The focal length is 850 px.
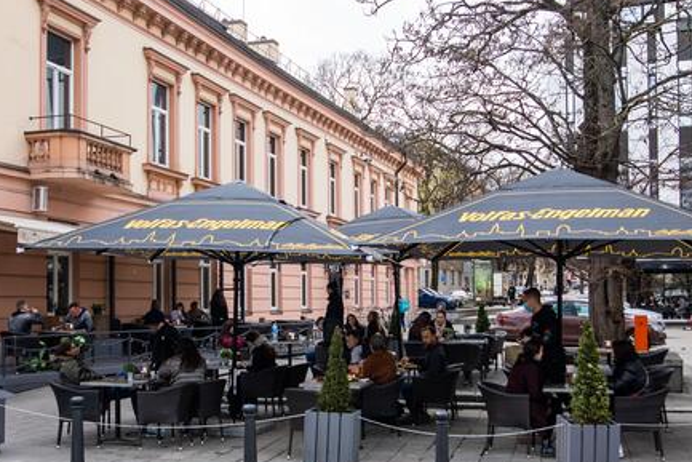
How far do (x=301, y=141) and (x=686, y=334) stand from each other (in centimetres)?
1771

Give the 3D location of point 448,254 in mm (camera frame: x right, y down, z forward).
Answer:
(1700, 402, 14089)

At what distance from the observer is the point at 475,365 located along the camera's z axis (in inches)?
631

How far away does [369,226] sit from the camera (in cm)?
1486

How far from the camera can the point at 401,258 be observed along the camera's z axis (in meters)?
14.8

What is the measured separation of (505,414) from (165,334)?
4470 mm

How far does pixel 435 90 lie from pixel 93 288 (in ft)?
33.3

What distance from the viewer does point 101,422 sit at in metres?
9.36

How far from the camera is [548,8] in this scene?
13.9m

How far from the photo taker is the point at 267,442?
403 inches

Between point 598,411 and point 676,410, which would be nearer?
point 598,411

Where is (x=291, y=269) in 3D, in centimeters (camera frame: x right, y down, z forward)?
(-203, 144, 3170)

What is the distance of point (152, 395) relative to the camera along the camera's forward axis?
30.9 feet

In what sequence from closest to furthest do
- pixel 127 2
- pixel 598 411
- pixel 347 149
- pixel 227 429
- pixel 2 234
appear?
pixel 598 411 < pixel 227 429 < pixel 2 234 < pixel 127 2 < pixel 347 149

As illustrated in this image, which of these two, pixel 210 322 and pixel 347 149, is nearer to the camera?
pixel 210 322

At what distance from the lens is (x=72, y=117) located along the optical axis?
18710 mm

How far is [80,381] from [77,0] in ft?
39.6

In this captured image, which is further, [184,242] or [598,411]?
[184,242]

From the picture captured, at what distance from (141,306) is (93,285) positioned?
2200 mm

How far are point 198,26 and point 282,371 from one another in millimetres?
15760

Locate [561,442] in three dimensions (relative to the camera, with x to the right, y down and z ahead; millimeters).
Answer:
(2017, 1972, 7838)

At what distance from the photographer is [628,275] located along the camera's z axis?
15.3 m

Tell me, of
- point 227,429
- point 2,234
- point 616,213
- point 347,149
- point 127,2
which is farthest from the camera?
point 347,149
